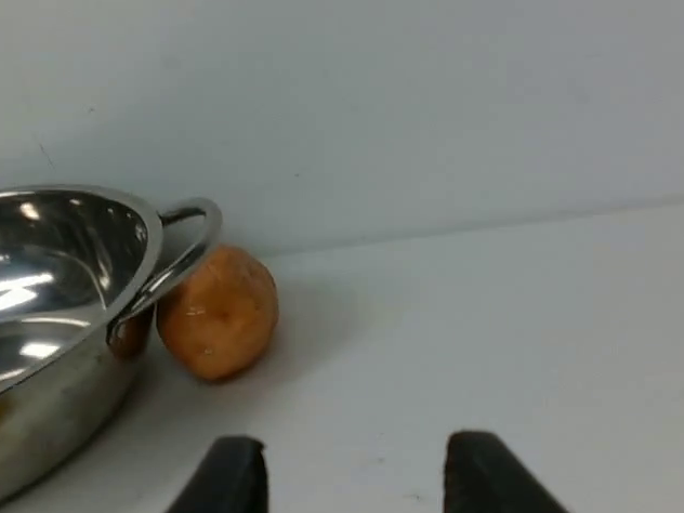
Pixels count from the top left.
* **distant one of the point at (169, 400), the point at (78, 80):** the point at (78, 80)
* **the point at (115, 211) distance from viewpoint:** 550 millimetres
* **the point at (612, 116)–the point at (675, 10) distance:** 66 millimetres
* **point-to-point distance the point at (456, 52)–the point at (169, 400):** 248 millimetres
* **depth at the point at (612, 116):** 561 millimetres
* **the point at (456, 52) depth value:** 552 millimetres
